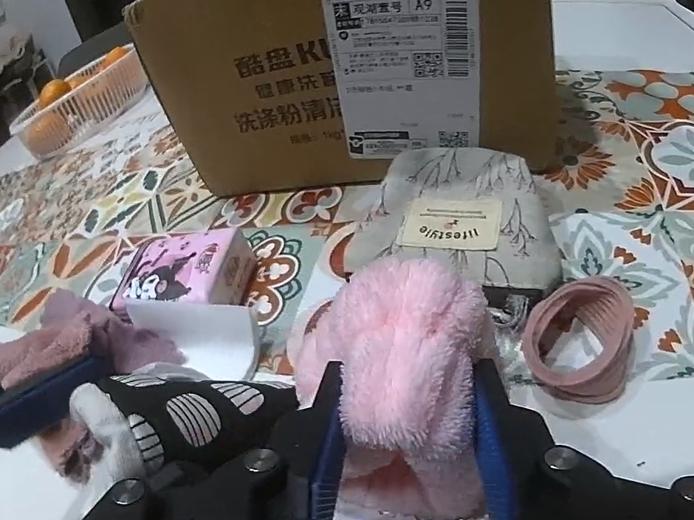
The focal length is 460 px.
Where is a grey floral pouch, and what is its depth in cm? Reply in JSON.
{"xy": [467, 217], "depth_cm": 21.1}
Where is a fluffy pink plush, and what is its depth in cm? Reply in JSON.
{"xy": [409, 344], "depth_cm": 9.9}
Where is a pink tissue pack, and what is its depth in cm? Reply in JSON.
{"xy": [187, 269], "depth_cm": 20.6}
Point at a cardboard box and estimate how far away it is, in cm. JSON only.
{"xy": [357, 56], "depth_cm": 21.1}
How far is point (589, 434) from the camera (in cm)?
14.3
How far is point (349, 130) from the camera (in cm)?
24.5
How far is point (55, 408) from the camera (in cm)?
14.0
